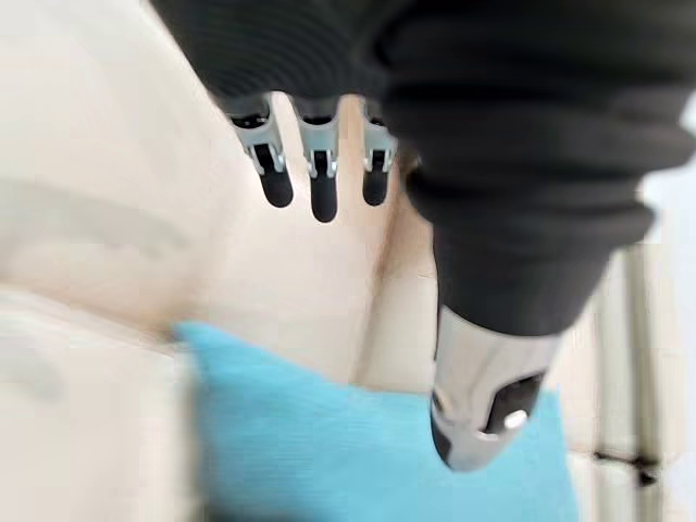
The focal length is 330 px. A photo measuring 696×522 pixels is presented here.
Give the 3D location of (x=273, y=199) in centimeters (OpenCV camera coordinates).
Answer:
(-4.6, -3.9, 18.1)

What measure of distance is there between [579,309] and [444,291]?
1.03 inches

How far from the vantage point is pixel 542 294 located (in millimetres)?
61

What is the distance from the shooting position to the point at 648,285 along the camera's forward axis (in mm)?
486

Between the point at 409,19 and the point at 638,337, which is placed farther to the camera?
the point at 638,337

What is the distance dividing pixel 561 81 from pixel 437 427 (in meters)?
0.090

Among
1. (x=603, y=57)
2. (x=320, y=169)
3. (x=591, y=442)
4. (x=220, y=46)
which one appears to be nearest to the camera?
(x=603, y=57)

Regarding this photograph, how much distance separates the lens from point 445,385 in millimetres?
85

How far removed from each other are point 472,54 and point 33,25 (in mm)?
208

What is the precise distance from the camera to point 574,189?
4.9cm

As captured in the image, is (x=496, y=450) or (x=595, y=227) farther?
(x=496, y=450)

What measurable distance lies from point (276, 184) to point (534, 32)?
143mm

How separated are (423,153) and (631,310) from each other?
22.77 inches

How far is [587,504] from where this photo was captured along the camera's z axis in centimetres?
39.8

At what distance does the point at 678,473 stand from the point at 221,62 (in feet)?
1.963

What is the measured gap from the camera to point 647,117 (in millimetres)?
46

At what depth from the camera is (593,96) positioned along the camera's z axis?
0.044 m

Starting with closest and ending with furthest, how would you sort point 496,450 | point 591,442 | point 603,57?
point 603,57 → point 496,450 → point 591,442

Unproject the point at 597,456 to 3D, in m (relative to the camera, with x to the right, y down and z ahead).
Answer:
(0.310, 0.240, 0.428)

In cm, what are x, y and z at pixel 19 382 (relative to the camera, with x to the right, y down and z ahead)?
(-15.4, 5.1, 15.0)

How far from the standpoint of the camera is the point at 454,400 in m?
0.085

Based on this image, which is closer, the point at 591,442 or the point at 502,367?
the point at 502,367

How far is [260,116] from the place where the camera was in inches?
5.00
